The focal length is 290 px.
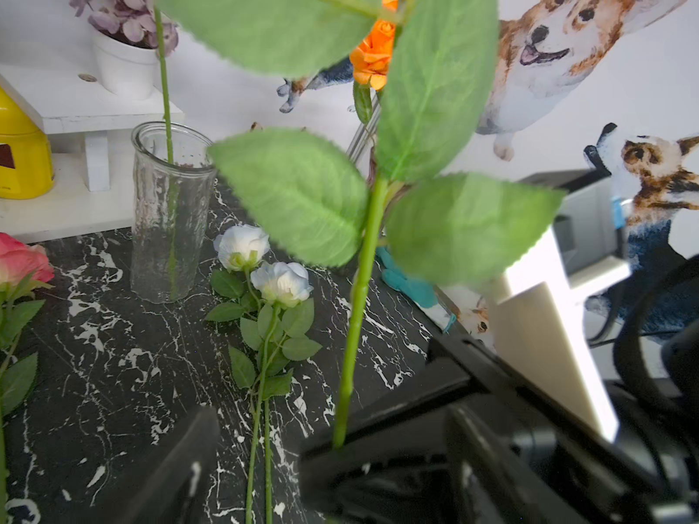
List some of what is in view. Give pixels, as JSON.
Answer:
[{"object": "clear glass vase", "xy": [170, 217]}]

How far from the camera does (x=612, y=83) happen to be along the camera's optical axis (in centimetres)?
49.3

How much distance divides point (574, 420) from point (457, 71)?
121 millimetres

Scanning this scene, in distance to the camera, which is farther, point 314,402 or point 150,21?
point 314,402

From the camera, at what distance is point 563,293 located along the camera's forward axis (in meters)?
0.104

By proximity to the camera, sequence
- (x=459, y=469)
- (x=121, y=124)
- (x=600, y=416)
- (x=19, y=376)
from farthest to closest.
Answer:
(x=121, y=124) > (x=19, y=376) > (x=600, y=416) > (x=459, y=469)

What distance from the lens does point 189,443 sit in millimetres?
76

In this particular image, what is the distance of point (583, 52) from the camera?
511 millimetres

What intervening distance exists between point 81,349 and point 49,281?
9.4cm

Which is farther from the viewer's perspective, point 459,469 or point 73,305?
point 73,305

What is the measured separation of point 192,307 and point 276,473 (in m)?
0.214

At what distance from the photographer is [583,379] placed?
108 millimetres

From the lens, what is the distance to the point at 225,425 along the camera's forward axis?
31.6 cm

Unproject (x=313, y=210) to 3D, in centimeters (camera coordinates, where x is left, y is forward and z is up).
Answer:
(1.1, 8.4, 1.4)

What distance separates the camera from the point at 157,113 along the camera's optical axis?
0.338 meters

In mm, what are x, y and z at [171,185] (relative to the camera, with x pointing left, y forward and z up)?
(167, 264, 67)

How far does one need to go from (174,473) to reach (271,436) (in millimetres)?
302

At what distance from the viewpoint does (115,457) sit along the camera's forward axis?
25.7cm
